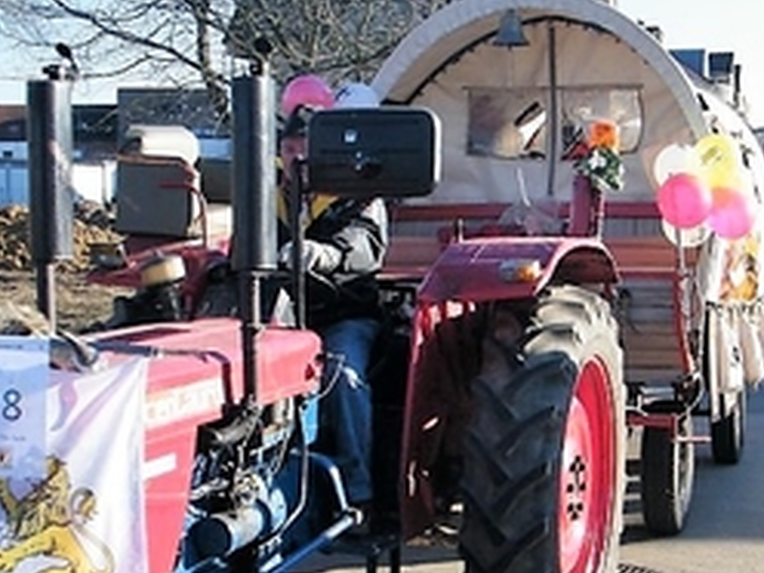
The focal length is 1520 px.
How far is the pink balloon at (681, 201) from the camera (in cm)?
788.3
